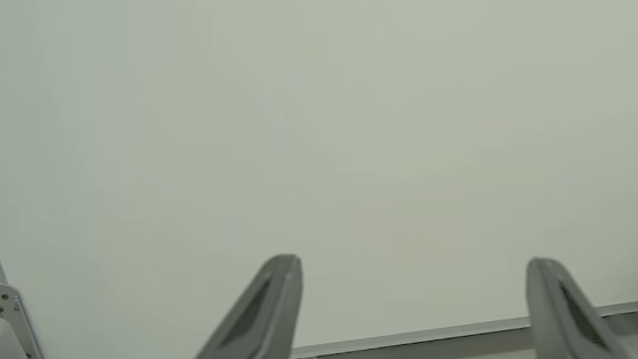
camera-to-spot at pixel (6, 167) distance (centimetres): 73.3
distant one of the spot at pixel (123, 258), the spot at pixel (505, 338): spot at pixel (505, 338)
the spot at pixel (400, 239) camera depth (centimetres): 79.8
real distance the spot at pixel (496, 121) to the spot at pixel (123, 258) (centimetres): 53.2
